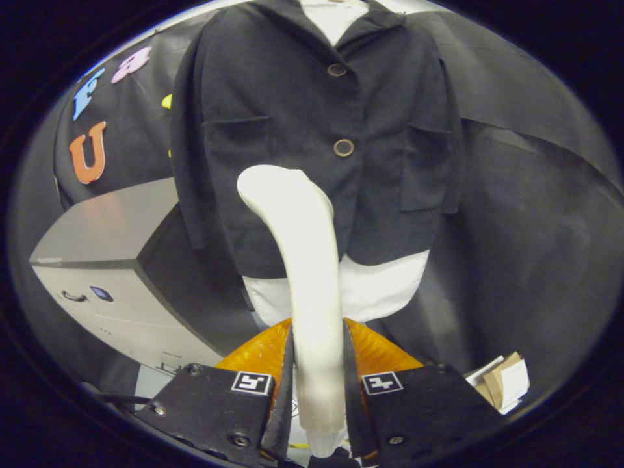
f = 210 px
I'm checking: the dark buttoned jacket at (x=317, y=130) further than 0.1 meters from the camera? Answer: yes
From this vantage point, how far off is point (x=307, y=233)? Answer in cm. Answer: approximately 12.4 centimeters
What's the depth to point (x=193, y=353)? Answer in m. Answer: approximately 0.316 meters
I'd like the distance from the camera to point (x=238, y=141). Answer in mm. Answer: approximately 190 millimeters
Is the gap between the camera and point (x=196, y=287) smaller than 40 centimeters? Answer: yes
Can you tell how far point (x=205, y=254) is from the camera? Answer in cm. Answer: approximately 34.6 centimeters
